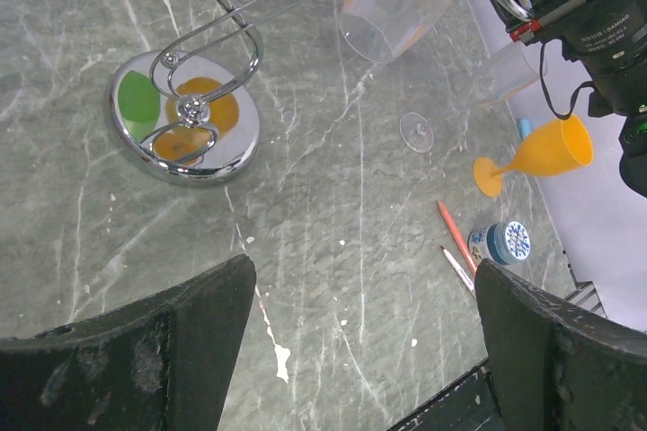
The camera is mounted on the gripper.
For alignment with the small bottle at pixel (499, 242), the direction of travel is right.
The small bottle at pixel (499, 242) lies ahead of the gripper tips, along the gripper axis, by 24 cm.
